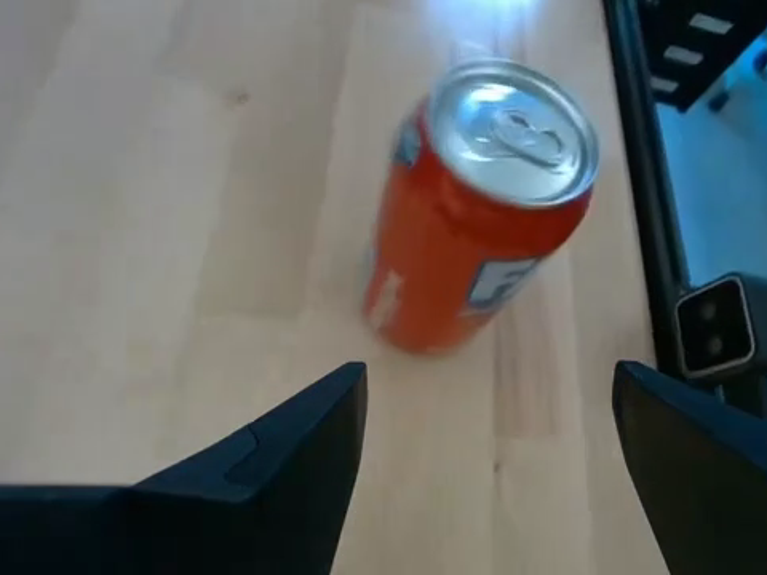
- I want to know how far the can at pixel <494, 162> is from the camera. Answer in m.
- 0.146 m
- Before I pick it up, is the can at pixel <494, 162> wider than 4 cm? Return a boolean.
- True
